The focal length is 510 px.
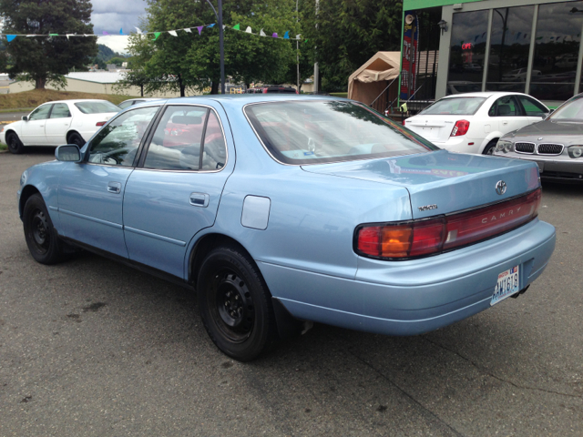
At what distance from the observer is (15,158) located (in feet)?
45.8

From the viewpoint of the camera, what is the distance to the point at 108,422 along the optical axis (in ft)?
8.34

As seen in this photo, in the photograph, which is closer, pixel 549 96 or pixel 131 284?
pixel 131 284

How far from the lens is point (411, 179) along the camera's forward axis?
2572 mm

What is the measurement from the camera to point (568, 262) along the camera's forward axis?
4758mm

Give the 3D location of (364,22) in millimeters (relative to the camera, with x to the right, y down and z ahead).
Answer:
(3228, -8642, 22656)

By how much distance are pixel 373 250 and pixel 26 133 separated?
14.6m

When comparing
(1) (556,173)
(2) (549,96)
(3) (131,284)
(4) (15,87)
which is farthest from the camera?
(4) (15,87)

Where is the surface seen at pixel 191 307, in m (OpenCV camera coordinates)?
(-0.77, 0.69, 3.99)

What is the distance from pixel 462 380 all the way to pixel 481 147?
22.9 ft

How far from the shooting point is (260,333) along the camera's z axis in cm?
287

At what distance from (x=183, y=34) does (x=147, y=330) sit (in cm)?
2759

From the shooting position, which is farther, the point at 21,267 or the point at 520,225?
the point at 21,267

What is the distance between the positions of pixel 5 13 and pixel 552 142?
5728 cm

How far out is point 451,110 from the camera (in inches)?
379

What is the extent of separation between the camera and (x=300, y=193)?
8.65 ft

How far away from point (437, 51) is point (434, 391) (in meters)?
19.6

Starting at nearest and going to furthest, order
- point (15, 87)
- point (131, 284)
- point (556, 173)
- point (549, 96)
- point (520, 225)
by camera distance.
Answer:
point (520, 225) < point (131, 284) < point (556, 173) < point (549, 96) < point (15, 87)

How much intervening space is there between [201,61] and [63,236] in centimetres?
2502

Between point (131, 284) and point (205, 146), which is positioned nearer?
point (205, 146)

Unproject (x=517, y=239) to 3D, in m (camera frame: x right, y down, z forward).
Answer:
(1.29, 0.12, 2.94)

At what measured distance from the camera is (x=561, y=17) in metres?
14.4

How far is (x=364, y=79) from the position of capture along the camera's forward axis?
760 inches
